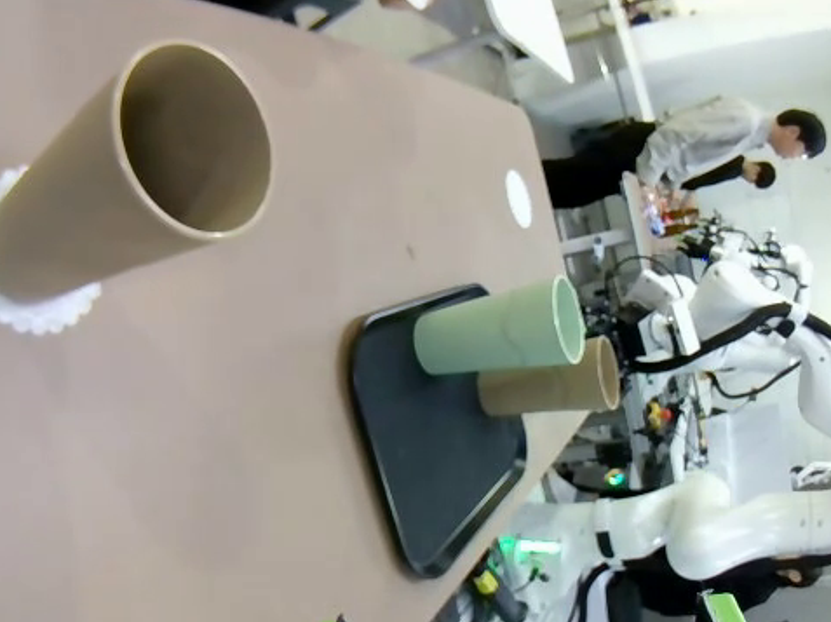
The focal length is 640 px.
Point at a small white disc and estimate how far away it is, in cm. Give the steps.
Location: (520, 197)
Edge pixels: (509, 169), (528, 227)
Size in pixels = √((528 − 509)² + (227 − 169)²) = 61 px
True size ≈ 10.3 cm
Distance = focal length × true size ÷ size in pixels = 640 × 10.3 ÷ 61 = 108.1 cm
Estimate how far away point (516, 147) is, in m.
1.046
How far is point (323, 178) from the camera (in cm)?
54.3
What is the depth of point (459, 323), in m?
0.624
